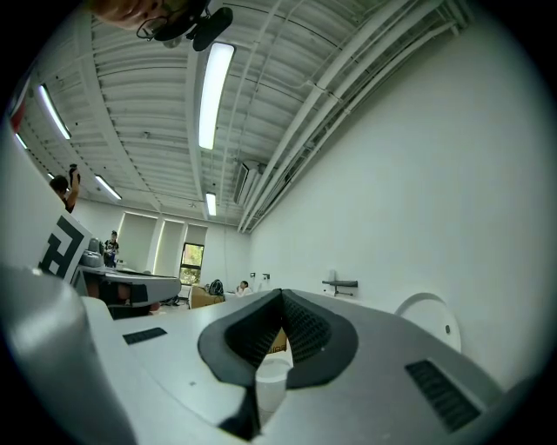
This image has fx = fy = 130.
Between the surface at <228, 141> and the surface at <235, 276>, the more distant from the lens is the surface at <235, 276>.
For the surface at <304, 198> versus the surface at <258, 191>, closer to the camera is the surface at <304, 198>.
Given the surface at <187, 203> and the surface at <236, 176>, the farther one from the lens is the surface at <187, 203>.
